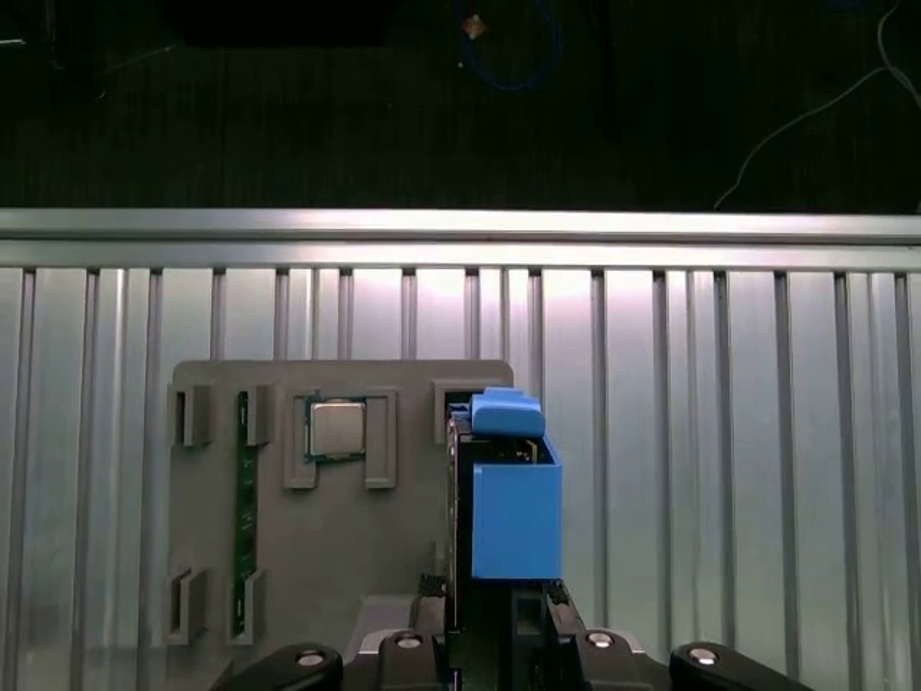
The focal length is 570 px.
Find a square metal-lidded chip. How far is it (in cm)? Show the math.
Position in the image: (337, 421)
Edge pixels: (310, 428), (364, 428)
Size in the image = 364 - 310 = 54 px
Real size ≈ 3.1 cm
Distance = focal length × real size / size in the image = 570 × 3.1 / 54 = 32.7 cm
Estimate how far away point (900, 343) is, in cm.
36.3
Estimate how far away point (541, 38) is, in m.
1.188
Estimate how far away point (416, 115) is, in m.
1.171
